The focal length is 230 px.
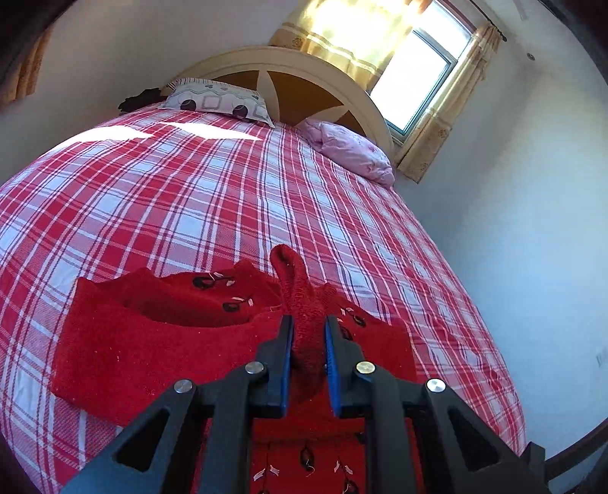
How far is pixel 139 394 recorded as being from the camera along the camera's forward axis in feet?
0.461

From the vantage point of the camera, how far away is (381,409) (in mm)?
57

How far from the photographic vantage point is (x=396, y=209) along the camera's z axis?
1.084 meters

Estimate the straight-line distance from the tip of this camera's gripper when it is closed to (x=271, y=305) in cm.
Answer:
18.2

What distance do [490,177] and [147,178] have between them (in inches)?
91.25

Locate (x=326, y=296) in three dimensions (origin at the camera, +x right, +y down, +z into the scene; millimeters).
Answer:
(33, 56, 369)

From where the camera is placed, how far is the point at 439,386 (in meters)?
0.063

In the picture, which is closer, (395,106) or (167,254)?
(167,254)

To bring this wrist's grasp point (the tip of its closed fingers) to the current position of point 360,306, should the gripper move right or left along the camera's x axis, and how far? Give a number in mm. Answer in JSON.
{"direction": "right", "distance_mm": 99}

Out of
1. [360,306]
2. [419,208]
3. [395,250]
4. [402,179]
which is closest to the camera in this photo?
[360,306]

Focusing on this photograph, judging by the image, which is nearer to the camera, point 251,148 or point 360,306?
point 360,306

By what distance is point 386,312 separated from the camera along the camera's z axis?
0.425 m

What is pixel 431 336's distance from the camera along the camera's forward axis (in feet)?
1.471

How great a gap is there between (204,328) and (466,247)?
2.054 m

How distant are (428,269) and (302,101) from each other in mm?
1323

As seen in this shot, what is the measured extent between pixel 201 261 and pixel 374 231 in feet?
1.774

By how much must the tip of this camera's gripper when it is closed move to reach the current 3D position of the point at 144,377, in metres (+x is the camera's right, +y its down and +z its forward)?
(-0.146, 0.071, 0.025)

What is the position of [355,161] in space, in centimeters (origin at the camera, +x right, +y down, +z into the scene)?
(26.6, -54.2, 116.3)

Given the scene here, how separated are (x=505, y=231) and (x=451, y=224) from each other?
0.581m

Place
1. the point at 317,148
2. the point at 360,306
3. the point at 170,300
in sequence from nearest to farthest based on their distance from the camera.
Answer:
the point at 170,300, the point at 360,306, the point at 317,148

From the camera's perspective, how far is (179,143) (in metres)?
0.552

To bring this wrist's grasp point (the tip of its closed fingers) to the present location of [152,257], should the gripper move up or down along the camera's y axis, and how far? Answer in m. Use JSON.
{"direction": "up", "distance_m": 0.040}

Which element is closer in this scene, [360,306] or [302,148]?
[360,306]

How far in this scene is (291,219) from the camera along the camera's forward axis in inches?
20.10

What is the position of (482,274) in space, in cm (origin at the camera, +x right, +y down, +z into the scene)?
(137.5, 9.9, 145.1)

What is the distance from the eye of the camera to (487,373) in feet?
1.460

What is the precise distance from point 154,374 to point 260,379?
0.545ft
